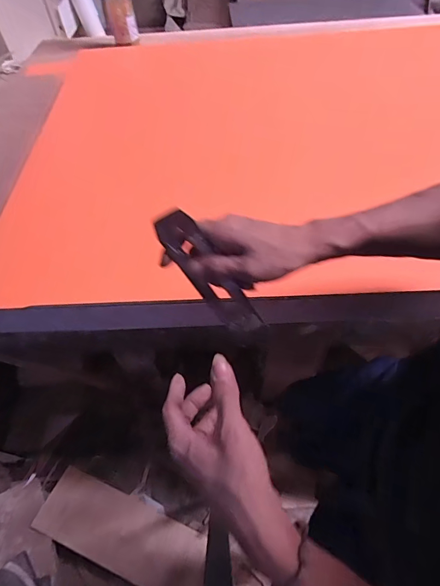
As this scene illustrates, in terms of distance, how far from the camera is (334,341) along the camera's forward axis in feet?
3.408

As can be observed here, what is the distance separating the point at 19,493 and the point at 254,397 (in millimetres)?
853

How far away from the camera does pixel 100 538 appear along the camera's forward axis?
3.660 feet

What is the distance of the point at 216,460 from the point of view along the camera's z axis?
1.018 feet

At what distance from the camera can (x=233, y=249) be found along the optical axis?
1.156 feet

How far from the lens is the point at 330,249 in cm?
36.0

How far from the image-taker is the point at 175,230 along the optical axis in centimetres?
35.8

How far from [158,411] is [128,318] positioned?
85.2 cm

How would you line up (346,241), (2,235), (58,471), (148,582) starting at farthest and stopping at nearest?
(58,471)
(148,582)
(2,235)
(346,241)

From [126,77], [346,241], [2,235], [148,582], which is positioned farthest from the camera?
[148,582]

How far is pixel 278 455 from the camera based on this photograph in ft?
4.292

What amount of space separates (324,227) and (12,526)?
48.62 inches

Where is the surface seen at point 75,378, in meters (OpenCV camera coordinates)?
(-0.483, 0.283, 1.223)

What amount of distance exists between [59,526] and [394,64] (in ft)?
5.739

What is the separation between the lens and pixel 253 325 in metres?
0.435

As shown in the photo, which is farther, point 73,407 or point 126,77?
point 73,407

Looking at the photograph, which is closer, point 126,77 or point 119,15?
point 126,77

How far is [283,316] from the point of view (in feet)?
1.924

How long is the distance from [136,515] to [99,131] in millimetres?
1143

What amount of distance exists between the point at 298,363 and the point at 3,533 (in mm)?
979

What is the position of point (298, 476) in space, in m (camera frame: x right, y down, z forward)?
(0.262, 0.617, 1.279)

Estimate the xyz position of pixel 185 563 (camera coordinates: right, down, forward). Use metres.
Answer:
(-0.106, 0.810, 1.139)
